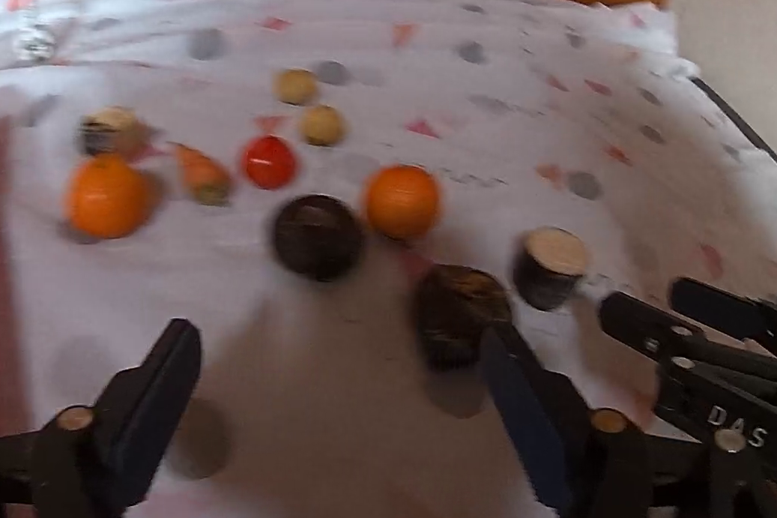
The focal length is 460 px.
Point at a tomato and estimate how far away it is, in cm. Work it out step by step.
Position in the image: (270, 166)
Opposite edges: (256, 138), (280, 186)
Span in the image = √((280 - 256)² + (186 - 138)²) = 54 px
Real span ≈ 2.9 cm
Depth = focal length × real span / span in the image = 460 × 2.9 / 54 = 24.7 cm
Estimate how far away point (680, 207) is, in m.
0.291
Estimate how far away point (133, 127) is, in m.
0.234
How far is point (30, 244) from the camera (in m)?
0.189
